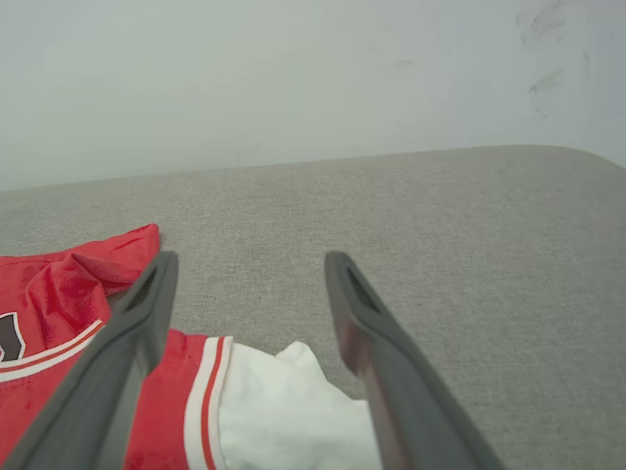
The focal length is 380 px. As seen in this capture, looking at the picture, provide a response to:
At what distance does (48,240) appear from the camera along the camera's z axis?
1.130 feet

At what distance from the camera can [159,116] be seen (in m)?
0.590

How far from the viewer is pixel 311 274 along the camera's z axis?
293 mm

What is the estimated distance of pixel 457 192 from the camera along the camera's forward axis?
1.266 ft

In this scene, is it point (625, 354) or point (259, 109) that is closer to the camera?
point (625, 354)

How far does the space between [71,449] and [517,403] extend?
0.229m

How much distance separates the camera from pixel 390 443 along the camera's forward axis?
71mm

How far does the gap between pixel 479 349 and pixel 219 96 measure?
510 mm

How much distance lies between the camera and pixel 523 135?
0.641 meters

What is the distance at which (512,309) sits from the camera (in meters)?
0.268

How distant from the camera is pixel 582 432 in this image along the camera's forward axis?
205mm

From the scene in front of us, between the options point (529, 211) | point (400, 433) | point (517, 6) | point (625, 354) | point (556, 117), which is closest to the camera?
point (400, 433)

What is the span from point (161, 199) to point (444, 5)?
458 mm

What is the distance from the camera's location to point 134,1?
496mm

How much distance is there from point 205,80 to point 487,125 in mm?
444

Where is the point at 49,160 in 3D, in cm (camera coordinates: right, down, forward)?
(-48.8, -14.1, 62.1)

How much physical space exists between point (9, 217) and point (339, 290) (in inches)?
18.91

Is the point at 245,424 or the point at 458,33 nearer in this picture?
the point at 245,424

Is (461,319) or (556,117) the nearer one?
(461,319)

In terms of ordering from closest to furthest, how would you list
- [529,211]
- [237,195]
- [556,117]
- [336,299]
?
[336,299] → [529,211] → [237,195] → [556,117]

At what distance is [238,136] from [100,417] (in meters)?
0.602

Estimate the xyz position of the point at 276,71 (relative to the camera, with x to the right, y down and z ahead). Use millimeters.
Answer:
(-56, -249, 565)

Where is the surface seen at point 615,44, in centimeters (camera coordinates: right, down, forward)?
(41.7, -26.4, 57.2)
